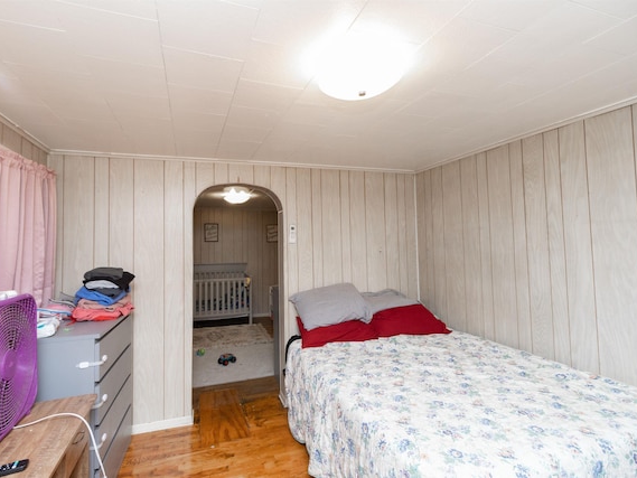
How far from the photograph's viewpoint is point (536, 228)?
8.17 ft

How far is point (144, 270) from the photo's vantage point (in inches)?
111

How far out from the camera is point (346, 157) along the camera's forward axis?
304 cm

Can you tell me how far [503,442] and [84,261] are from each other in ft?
10.2

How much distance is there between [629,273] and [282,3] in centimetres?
239

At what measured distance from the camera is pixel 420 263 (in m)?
3.72

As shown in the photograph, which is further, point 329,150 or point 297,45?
point 329,150

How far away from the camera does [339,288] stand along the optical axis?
10.4 ft

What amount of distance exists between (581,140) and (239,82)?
7.28 ft

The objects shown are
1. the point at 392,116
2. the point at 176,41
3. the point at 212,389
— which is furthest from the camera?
the point at 212,389

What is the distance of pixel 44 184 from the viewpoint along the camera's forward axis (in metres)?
2.35

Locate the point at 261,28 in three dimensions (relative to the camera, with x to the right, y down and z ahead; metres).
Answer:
(-0.21, -0.78, 1.20)

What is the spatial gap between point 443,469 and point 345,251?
2327 millimetres

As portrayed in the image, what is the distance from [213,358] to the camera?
4276 mm

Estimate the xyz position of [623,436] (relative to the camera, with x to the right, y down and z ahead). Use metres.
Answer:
(1.32, 0.86, 1.45)

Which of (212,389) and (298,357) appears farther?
(212,389)

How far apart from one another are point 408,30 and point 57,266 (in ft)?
9.89

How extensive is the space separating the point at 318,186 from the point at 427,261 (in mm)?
1467

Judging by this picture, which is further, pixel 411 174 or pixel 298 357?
pixel 411 174

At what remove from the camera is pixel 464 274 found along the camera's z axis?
3166mm

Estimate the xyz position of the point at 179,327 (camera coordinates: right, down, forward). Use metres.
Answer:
(-1.26, 0.80, 2.90)

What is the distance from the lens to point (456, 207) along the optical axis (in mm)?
3233

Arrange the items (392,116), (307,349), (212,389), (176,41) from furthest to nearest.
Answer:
(212,389) → (307,349) → (392,116) → (176,41)
